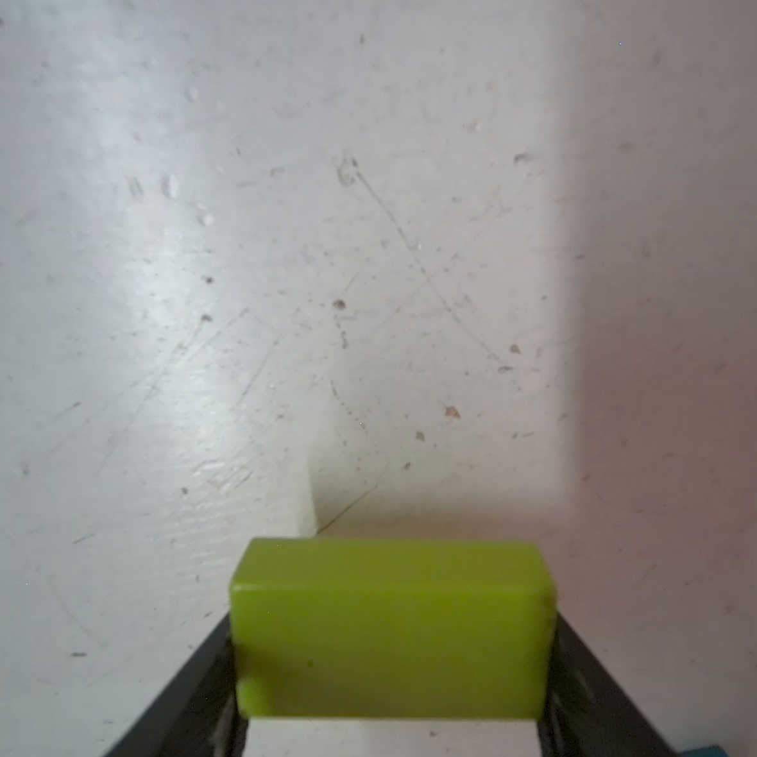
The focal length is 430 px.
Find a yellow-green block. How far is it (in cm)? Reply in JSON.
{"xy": [376, 629], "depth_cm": 7.9}
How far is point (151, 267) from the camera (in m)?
0.093
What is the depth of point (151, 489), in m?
0.108
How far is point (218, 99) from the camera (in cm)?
8.4
